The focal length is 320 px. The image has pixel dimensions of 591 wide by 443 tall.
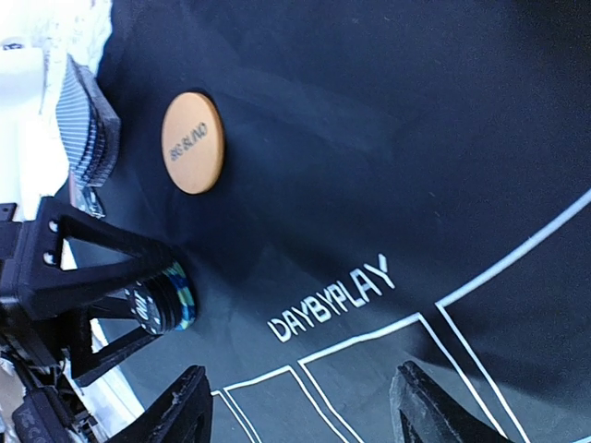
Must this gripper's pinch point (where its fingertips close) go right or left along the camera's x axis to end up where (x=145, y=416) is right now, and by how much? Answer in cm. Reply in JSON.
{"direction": "left", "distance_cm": 3.9}

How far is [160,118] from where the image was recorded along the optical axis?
0.502 feet

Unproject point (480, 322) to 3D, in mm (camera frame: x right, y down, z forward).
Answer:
(61, 34, 89)

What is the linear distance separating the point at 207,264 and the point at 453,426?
0.132 metres

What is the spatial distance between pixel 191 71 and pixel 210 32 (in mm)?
21

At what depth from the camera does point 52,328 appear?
0.126 metres

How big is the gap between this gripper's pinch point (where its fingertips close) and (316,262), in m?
0.045

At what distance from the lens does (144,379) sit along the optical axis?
9.06 inches

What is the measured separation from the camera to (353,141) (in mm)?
100

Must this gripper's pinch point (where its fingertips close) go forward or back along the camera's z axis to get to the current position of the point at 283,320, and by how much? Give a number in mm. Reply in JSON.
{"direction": "forward", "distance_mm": 43}

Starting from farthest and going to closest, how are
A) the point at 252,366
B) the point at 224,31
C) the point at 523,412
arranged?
the point at 252,366 → the point at 224,31 → the point at 523,412

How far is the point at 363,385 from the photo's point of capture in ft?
0.395

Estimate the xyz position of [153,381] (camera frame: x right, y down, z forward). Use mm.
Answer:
(-122, 137, 223)

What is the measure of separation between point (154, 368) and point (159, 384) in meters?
0.015

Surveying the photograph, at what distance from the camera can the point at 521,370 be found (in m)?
0.083

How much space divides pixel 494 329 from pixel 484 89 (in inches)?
3.01

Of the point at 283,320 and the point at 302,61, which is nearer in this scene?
the point at 302,61

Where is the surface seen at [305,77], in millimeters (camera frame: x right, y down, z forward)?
(3, -50, 104)

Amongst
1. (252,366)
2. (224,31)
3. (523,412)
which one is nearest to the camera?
(523,412)

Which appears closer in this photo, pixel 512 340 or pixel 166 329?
pixel 512 340

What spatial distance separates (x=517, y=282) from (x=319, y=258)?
71mm

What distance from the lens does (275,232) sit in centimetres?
12.7

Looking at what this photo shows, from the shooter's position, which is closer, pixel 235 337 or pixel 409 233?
pixel 409 233

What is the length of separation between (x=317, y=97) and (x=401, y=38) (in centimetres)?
3.5

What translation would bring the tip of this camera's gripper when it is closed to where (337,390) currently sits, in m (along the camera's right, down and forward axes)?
(0.017, 0.026, 0.036)

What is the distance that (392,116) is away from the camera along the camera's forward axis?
91 mm

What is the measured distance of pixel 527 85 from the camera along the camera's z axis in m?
0.067
